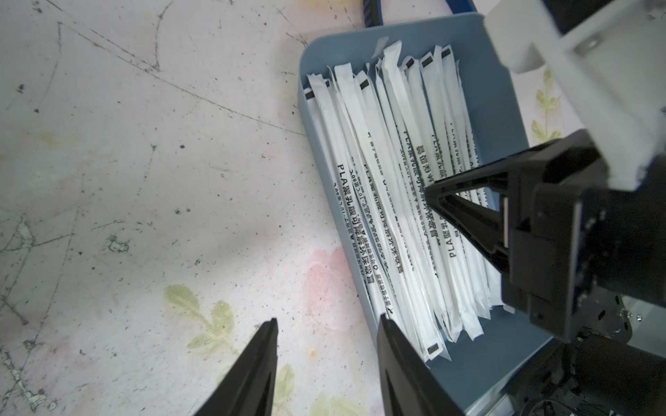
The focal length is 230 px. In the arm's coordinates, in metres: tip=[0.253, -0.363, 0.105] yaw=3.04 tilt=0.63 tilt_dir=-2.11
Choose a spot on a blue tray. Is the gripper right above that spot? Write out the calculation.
Blue tray: at (486, 358)
Going straight down, the gripper lands at: (294, 284)
Error right in the picture ≈ 0.159 m
Error up in the picture ≈ -0.063 m
Picture right, in the arm's axes = (cos(yaw), sin(yaw)) = (cos(3.04), sin(3.04)) = (-0.995, 0.101)
Picture up, in the arm's axes = (-sin(yaw), cos(yaw)) = (-0.101, -0.995)
Move = error right × picture right + error up × picture up = 0.159 × (-0.995, 0.101) + (-0.063) × (-0.101, -0.995) = (-0.152, 0.079) m
New position = tip + move = (0.253, -0.363) + (-0.152, 0.079) = (0.101, -0.284) m
Length of the move = √((-0.152)² + 0.079²) = 0.171 m
Lined up (within 0.02 m)? 0.171 ≥ 0.02, so no
